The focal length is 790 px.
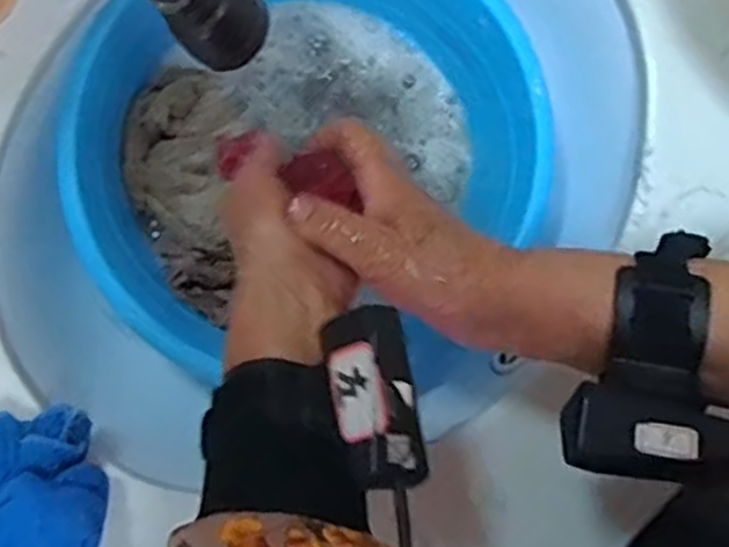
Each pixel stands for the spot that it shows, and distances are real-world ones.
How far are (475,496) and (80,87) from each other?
35.3 centimetres

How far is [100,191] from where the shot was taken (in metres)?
0.514

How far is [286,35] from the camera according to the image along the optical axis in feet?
1.946

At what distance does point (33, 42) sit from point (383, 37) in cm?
26.0

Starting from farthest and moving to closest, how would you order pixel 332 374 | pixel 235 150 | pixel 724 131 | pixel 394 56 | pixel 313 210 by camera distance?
pixel 394 56, pixel 724 131, pixel 235 150, pixel 313 210, pixel 332 374

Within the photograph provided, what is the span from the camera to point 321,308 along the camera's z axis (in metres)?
0.385

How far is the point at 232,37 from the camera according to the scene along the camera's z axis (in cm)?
32.5

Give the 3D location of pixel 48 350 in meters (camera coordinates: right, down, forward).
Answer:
(-0.194, 0.047, 0.474)

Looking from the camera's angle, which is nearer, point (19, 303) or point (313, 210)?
point (313, 210)

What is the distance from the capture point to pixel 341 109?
0.599m

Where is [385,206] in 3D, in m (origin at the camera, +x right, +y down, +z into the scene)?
(0.009, -0.033, 0.391)

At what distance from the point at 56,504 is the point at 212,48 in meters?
0.239

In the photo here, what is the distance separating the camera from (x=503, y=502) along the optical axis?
0.484 metres

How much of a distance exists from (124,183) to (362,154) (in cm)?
23.1

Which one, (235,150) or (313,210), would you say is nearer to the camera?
(313,210)

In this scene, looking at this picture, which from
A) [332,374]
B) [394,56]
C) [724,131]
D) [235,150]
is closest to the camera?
[332,374]

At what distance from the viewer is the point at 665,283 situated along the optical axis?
0.354 m

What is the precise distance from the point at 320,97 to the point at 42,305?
0.256 m

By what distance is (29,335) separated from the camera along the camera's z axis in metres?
0.469

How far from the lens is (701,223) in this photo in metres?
0.500

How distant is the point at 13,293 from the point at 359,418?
0.258 m

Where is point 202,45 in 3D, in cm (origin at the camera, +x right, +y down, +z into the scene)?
(-6.8, -9.6, 31.9)
